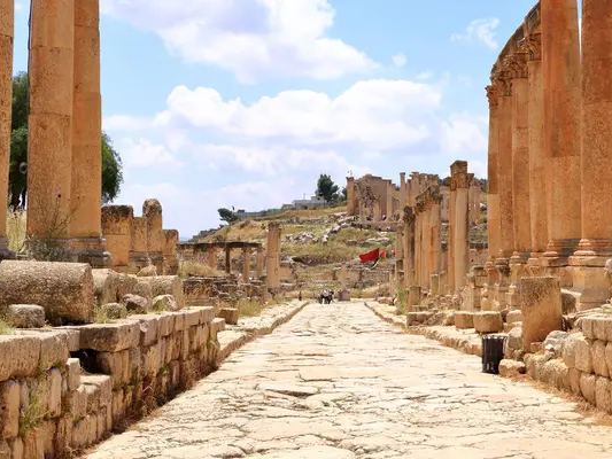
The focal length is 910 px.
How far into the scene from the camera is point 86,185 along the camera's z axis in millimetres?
14072

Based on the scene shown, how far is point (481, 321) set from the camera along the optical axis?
17.1 meters

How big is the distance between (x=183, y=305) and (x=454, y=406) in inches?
198

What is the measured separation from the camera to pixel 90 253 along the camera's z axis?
44.0 feet

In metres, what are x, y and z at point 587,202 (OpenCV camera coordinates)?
(4.39, -0.42, 14.22)

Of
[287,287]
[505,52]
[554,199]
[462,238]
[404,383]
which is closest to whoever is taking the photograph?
[404,383]

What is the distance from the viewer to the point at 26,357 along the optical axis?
19.1 ft

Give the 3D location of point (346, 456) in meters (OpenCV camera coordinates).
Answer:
(0.31, 1.74, 6.98)

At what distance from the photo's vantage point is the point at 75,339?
7.44 metres

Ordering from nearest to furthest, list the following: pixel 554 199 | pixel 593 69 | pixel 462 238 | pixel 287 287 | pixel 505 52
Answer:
1. pixel 593 69
2. pixel 554 199
3. pixel 505 52
4. pixel 462 238
5. pixel 287 287

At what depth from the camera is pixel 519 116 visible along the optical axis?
21.8 meters

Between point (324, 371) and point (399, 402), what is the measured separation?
3298 mm

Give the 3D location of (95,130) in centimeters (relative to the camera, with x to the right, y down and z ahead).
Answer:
(-328, -155, 1420)

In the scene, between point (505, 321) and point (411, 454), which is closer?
point (411, 454)

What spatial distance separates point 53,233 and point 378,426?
584 centimetres

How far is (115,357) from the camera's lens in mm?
7938

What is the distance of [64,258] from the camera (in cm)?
1203

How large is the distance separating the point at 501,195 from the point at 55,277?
17.5 metres

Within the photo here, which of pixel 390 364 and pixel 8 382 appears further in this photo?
pixel 390 364

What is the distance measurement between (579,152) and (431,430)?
992cm

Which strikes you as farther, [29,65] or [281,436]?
[29,65]

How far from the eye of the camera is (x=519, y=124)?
21775 mm

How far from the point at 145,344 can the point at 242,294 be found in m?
27.2
